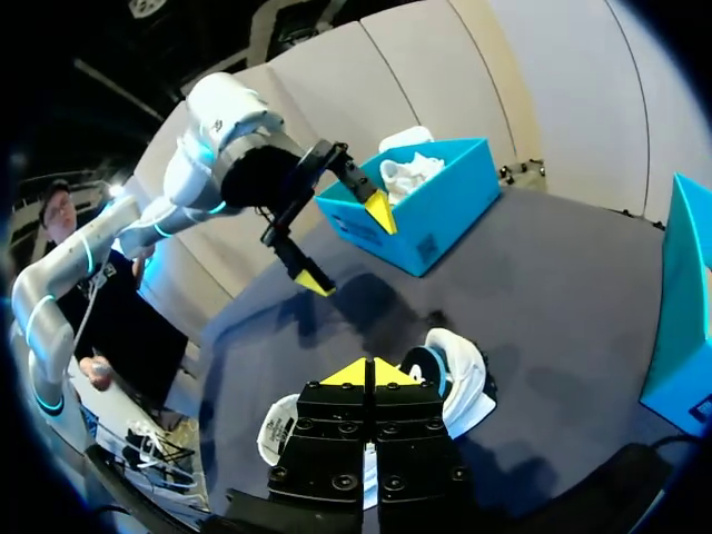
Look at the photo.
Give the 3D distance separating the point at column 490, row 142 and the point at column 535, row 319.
214.3cm

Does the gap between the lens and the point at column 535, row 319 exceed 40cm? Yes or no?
no

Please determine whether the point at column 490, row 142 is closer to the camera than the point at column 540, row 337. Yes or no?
no

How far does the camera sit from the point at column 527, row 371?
21.2cm

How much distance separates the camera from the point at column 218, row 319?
74.7cm

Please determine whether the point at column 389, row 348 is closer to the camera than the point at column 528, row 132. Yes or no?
yes

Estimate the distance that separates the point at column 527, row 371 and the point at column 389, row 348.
19.9cm

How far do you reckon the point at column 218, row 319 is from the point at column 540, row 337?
95.3cm

